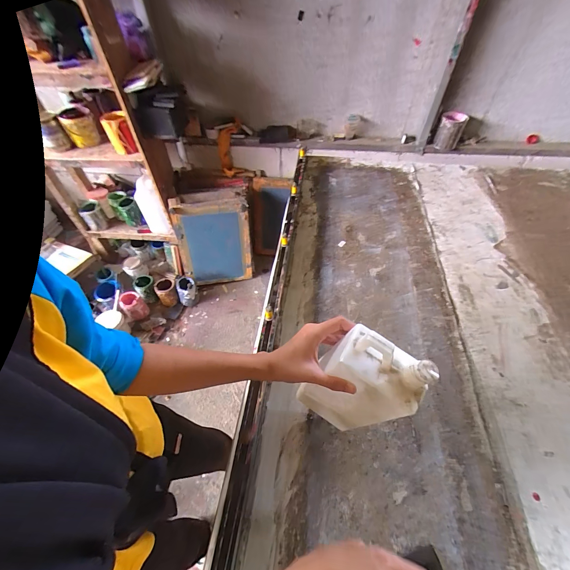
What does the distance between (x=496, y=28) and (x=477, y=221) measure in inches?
37.76

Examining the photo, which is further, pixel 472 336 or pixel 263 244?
pixel 263 244

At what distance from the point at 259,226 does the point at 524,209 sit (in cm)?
121.8

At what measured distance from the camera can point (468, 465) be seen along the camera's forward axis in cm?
42.6

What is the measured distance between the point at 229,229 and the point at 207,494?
3.773 feet

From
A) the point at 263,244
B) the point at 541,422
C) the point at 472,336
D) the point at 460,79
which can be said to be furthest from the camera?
the point at 263,244

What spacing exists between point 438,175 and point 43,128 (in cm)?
160.1

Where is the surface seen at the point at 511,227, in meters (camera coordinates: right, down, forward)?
(0.619, -0.157, 0.766)

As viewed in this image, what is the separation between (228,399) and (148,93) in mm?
1263

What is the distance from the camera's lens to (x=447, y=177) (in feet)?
3.031

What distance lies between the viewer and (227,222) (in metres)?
1.435

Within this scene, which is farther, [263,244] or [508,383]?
[263,244]

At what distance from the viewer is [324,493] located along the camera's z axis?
16.15 inches

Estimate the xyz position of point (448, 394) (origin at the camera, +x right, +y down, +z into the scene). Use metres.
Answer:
(0.285, 0.191, 0.489)

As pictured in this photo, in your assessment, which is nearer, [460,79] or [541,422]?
[541,422]

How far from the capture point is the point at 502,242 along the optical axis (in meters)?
0.724

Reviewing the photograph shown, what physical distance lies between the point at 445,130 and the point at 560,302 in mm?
988

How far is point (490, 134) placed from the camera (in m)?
1.380

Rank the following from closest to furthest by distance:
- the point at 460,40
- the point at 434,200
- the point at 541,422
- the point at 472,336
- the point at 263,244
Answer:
the point at 541,422
the point at 472,336
the point at 434,200
the point at 460,40
the point at 263,244

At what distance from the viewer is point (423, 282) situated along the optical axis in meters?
0.648

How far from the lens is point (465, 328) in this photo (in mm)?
575

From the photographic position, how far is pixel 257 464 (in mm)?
445

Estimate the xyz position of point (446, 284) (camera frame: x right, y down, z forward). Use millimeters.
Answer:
(371, -1, 645)
